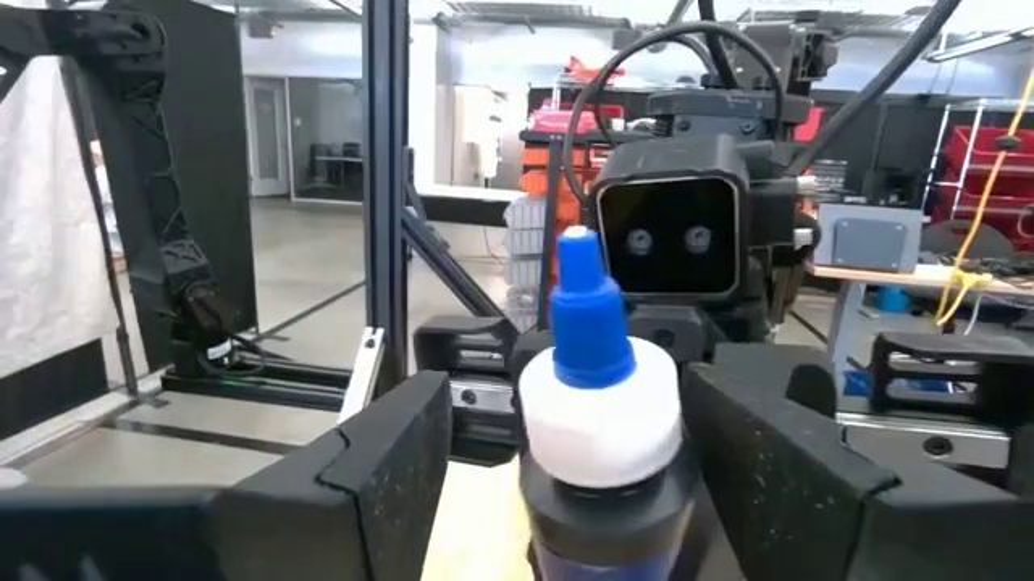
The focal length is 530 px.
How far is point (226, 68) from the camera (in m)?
2.54
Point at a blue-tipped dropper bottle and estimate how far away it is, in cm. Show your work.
Position in the image: (608, 468)
Endpoints: (522, 405), (679, 402)
Size in pixels = sqrt((679 - 522)**2 + (405 - 402)**2) = 157 px
True size ~ 2.9 cm
Distance = focal length * true size / size in pixels = 530 * 2.9 / 157 = 9.8 cm
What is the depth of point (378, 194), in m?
0.52
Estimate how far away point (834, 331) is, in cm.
236.6
